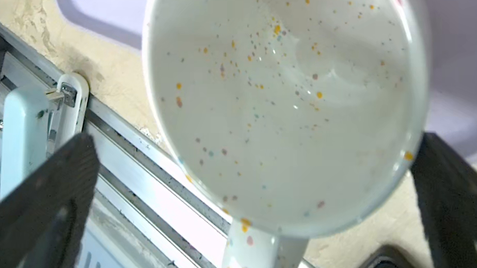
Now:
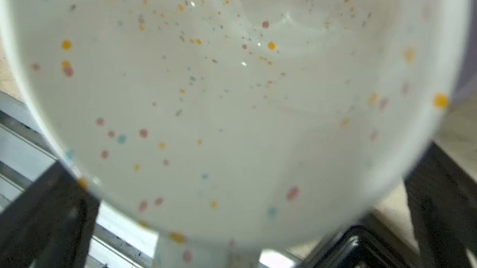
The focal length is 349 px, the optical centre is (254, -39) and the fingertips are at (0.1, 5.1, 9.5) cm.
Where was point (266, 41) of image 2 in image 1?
[315, 90]
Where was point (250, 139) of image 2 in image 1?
[293, 167]
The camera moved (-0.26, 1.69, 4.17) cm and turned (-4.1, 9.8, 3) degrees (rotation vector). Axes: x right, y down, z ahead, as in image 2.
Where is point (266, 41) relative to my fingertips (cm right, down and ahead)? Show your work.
In image 1: (315, 90)
Lens distortion: small, but non-square pixels can throw off triangulation
Depth by eye ≈ 14.4 cm
Right of the camera ≈ 0.5 cm
Down from the camera ≈ 3.1 cm
Offset = (right, down, depth) − fingertips = (0.5, 3.1, 14.4) − (0.1, 5.1, 9.5) = (0.4, -2.0, 4.9) cm
If I closed now, would that point be between the fingertips? no
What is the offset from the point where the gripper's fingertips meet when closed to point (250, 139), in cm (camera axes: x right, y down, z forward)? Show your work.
In image 1: (293, 167)
Lens distortion: small
Without the rotation = (293, 167) rotated by (4.1, -9.8, -3) degrees = (242, 133)
Parallax in x = 242 − 250 = -8 px, too small to triangulate
Depth by eye ≈ 8.6 cm
Right of the camera ≈ -0.1 cm
Down from the camera ≈ 4.1 cm
Offset = (right, down, depth) − fingertips = (-0.1, 4.1, 8.6) − (0.1, 5.1, 9.5) = (-0.2, -1.0, -0.9) cm
If I closed now, would that point be between the fingertips? maybe
